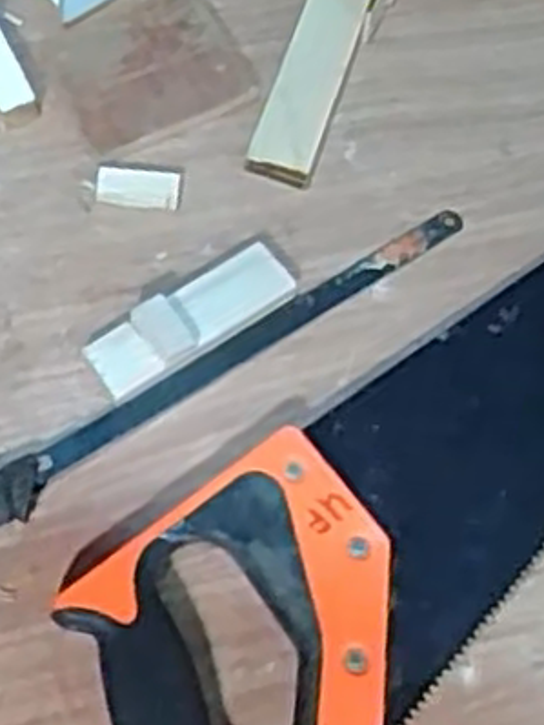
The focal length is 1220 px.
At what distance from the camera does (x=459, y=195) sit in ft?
1.93

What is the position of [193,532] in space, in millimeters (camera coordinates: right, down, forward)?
(-32, 67, 499)

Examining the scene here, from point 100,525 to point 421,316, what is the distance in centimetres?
17.3

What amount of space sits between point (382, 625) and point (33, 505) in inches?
5.71

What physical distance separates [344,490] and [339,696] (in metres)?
0.08

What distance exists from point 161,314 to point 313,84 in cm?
14.5

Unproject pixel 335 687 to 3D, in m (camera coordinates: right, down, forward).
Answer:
(0.022, 0.119, 0.481)

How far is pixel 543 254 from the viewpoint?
583 millimetres

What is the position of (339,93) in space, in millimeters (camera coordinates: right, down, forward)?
(33, -132, 594)

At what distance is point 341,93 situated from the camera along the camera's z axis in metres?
0.60

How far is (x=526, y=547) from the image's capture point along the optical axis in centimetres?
51.7

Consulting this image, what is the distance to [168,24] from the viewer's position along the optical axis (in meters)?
0.59

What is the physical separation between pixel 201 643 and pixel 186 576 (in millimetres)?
26

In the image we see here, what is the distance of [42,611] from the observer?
19.42 inches

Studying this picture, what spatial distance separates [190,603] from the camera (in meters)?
0.50

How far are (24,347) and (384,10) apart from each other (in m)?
0.25

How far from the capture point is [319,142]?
57.8cm

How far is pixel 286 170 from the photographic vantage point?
57.2 cm
